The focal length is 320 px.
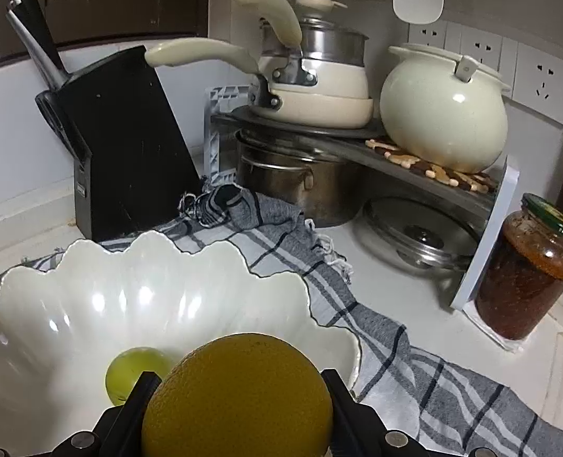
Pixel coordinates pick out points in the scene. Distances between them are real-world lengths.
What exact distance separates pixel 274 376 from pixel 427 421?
19.2cm

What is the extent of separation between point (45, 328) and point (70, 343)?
0.98 inches

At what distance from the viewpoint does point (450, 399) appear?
0.203 m

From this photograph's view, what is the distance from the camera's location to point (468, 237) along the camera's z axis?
39.5 centimetres

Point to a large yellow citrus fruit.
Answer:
(239, 392)

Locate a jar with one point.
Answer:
[527,277]

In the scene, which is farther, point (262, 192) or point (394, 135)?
point (262, 192)

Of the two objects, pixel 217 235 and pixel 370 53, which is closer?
pixel 217 235

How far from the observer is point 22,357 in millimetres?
172

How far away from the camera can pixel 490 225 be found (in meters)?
0.250

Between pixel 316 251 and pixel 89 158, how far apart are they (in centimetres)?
27.4

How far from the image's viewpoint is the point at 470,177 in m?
0.313

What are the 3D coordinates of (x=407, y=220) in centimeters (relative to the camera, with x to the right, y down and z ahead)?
(16.2, -1.6, 39.6)

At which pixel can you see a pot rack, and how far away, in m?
(339, 141), 0.363 m

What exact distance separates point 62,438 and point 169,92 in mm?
444

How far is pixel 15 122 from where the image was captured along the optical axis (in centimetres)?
29.9

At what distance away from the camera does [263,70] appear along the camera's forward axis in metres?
0.375

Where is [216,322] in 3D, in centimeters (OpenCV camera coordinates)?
(-4.9, 7.1, 23.2)

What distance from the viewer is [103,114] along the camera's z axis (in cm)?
28.7

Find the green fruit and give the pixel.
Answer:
[134, 374]

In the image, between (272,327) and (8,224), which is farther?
(8,224)
